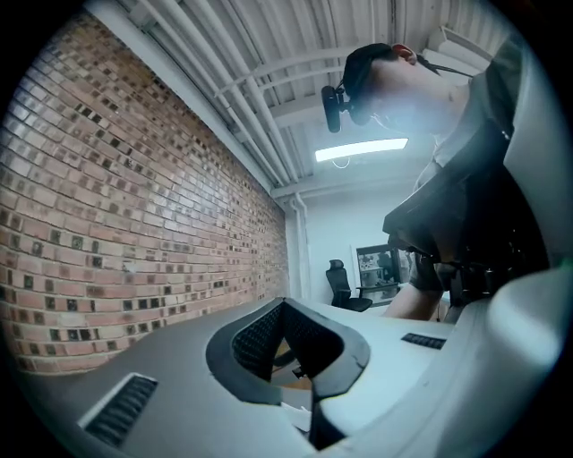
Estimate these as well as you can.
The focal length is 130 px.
> At what distance from the camera does the spot at (x=270, y=105) appear, in m? Leave out the unit.
1.33
> Check whether the distance from the camera to the spot at (x=284, y=293) exceeds 3 m. Write 1 for yes and 0 for no.
0
> What's the camera's distance to the spot at (x=200, y=294), in m? Leave out the unit.
0.76
